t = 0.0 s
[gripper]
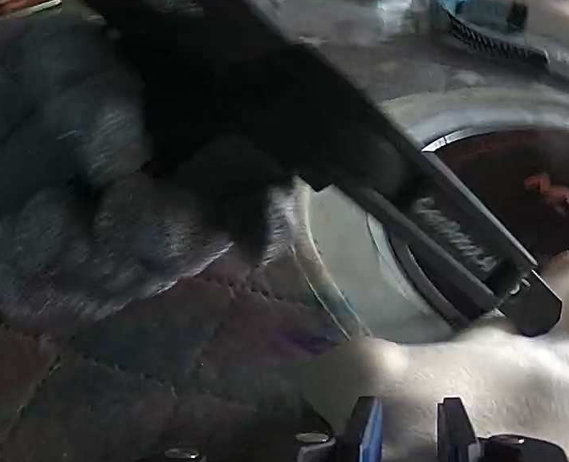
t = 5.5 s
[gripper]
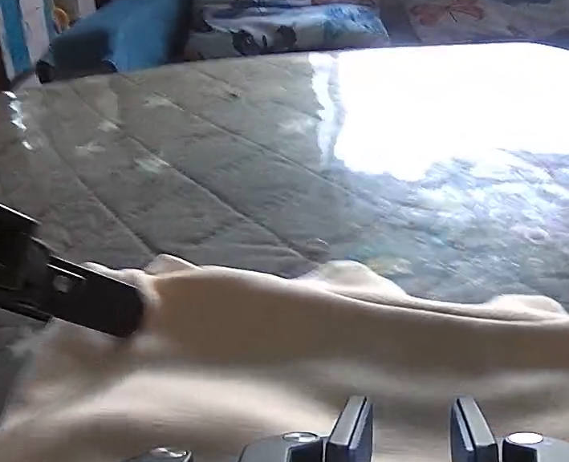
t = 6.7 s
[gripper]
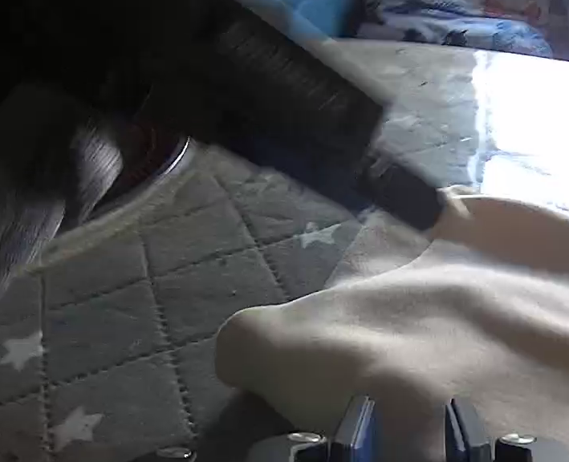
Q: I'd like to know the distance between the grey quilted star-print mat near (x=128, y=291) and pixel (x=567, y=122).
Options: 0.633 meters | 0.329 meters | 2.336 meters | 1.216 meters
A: 0.329 meters
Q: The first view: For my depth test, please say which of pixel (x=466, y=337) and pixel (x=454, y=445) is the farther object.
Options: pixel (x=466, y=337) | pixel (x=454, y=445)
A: pixel (x=466, y=337)
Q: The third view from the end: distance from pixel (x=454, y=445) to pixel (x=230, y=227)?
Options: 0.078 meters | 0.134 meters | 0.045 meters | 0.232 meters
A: 0.078 meters
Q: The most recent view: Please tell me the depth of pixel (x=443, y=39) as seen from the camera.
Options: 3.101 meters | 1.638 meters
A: 1.638 meters
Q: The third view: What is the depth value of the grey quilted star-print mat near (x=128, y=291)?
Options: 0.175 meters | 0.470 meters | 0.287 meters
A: 0.287 meters
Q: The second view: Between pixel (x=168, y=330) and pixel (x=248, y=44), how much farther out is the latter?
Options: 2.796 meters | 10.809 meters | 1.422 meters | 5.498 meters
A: 1.422 meters
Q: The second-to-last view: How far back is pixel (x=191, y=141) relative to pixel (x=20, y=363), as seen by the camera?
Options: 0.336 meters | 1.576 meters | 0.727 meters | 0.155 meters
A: 0.155 meters
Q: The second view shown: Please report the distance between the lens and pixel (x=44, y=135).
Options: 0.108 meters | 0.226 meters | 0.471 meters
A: 0.471 meters
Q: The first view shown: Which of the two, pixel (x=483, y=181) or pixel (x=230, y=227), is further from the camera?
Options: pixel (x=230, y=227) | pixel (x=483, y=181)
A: pixel (x=483, y=181)
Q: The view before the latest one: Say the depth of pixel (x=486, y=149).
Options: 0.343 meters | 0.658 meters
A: 0.343 meters
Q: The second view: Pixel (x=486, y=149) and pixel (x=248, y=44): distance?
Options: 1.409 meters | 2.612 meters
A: 1.409 meters
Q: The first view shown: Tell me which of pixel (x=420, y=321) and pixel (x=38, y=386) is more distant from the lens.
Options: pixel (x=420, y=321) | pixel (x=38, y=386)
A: pixel (x=420, y=321)
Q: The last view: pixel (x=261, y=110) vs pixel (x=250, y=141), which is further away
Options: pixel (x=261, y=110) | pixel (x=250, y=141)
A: pixel (x=250, y=141)
